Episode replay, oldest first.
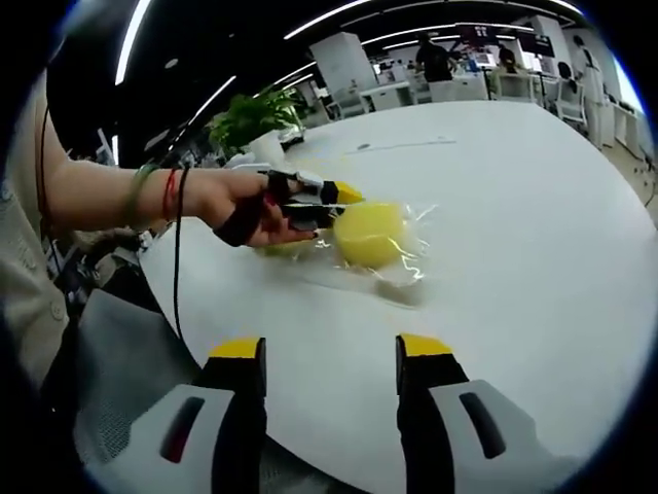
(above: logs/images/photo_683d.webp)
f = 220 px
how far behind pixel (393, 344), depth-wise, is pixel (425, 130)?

approx. 34.5 cm

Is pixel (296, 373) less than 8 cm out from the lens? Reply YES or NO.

NO

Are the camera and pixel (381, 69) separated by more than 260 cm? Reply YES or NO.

YES

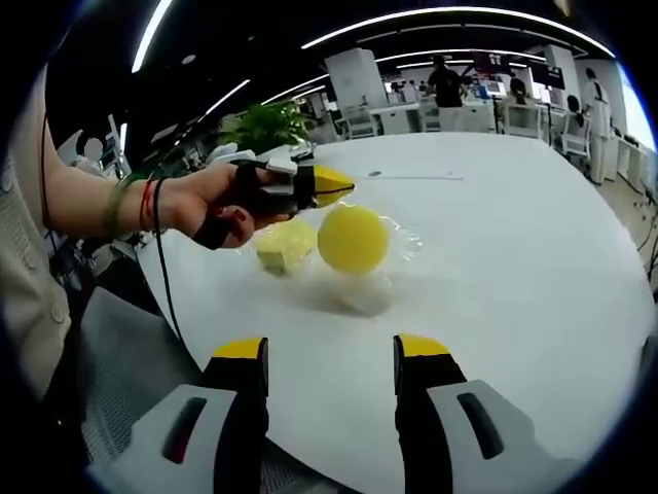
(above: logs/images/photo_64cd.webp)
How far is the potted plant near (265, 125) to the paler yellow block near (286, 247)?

approx. 61.3 cm

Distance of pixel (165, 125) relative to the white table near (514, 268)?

approx. 666.1 cm

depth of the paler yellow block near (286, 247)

approx. 33.1 cm

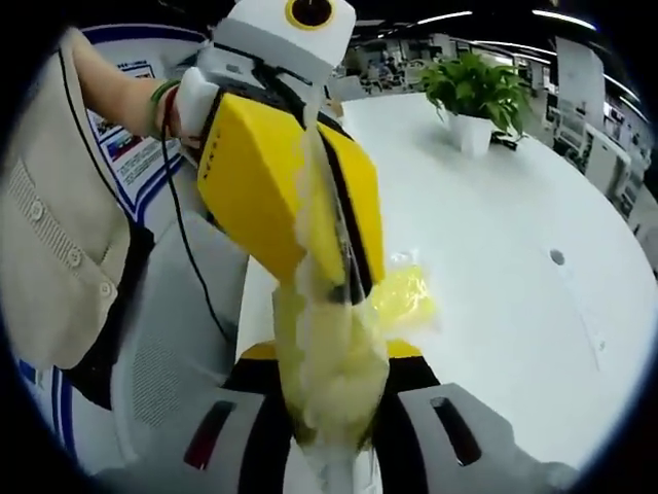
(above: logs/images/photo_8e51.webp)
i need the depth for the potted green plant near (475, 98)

approx. 37.8 cm

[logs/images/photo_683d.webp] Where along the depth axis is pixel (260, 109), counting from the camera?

approx. 67.6 cm

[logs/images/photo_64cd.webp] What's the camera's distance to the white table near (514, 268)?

approx. 20.7 cm

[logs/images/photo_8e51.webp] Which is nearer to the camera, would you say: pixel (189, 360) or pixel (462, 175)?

pixel (189, 360)

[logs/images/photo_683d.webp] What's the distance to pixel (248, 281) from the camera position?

approx. 30.0 cm

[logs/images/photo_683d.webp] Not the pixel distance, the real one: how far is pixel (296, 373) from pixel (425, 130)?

approx. 62.0 cm

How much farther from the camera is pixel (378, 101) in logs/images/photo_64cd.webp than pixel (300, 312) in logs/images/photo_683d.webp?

418.1 cm

